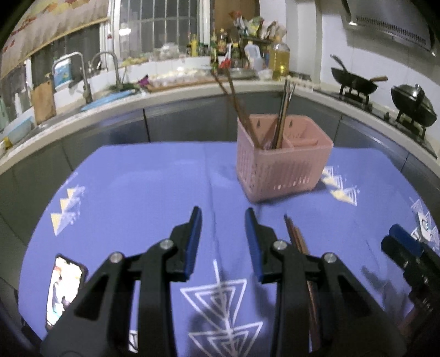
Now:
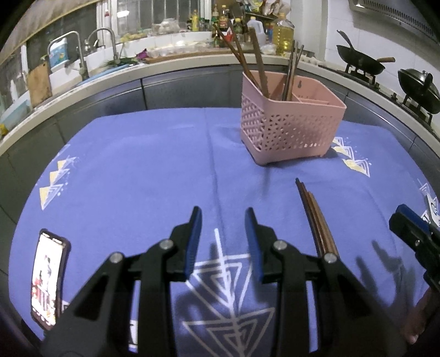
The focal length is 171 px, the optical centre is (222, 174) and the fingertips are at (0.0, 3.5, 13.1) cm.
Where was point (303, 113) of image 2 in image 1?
[291, 159]
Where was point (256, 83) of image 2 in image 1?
[248, 132]
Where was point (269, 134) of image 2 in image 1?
[260, 177]
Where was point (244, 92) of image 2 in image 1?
[239, 138]
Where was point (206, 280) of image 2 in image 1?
[204, 300]
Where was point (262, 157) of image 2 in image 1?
[255, 195]
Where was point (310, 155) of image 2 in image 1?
[299, 190]
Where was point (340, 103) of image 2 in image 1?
[328, 141]
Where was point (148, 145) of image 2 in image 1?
[153, 181]
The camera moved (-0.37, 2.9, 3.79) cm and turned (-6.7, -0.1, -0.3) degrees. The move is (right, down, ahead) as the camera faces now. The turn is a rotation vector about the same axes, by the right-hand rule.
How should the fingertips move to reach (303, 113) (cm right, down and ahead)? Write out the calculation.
Match in image 1: (291, 159)
Lens distortion: too large to triangulate
Depth ≈ 19.8 cm
Right of the camera ≈ 10.7 cm
Down from the camera ≈ -8.0 cm
Offset = (right, down, depth) − fingertips = (10.7, -8.0, 19.8) − (0.0, 3.5, 13.1) = (10.7, -11.5, 6.7) cm
Between the fingers? no
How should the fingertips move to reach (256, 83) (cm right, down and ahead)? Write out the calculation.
Match in image 1: (248, 132)
Lens distortion: too large to triangulate
Depth ≈ 23.5 cm
Right of the camera ≈ 5.2 cm
Down from the camera ≈ -14.2 cm
Offset = (right, down, depth) − fingertips = (5.2, -14.2, 23.5) − (0.0, 3.5, 13.1) = (5.2, -17.7, 10.4) cm
Between the fingers? no
